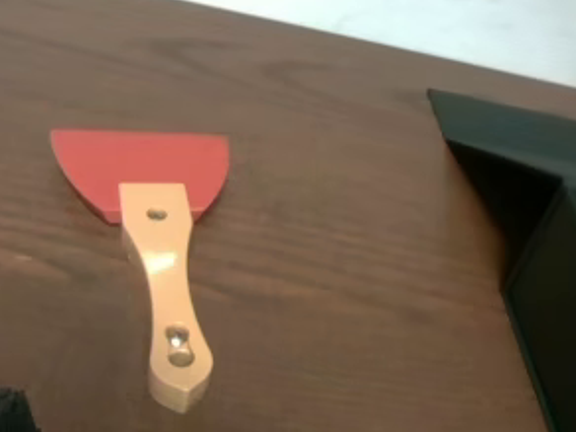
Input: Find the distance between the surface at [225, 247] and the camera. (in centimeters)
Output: Maybe 34.3 cm.
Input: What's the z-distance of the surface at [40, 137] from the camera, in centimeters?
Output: Close to 38.5 cm.
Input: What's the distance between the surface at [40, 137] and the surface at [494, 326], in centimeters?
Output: Approximately 27.8 cm.
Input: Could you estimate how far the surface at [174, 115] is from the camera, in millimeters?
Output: The camera is 429 mm from the surface at [174, 115].
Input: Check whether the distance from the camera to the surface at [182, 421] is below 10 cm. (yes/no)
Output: no
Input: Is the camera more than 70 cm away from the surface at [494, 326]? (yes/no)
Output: no
